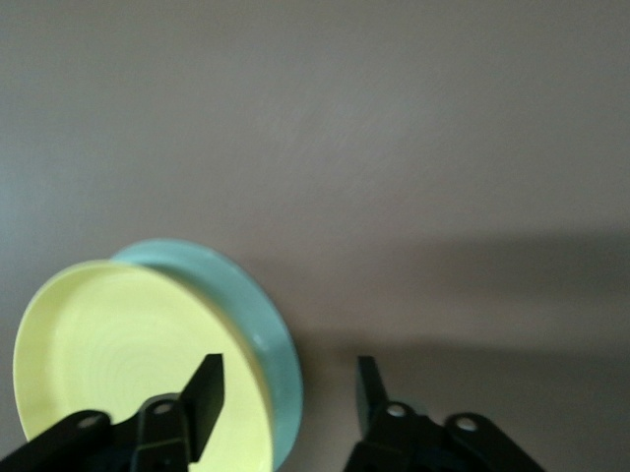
> Straight-line distance, gripper fingertips to the yellow plate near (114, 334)? (Unit: cm) Round it.
16 cm.
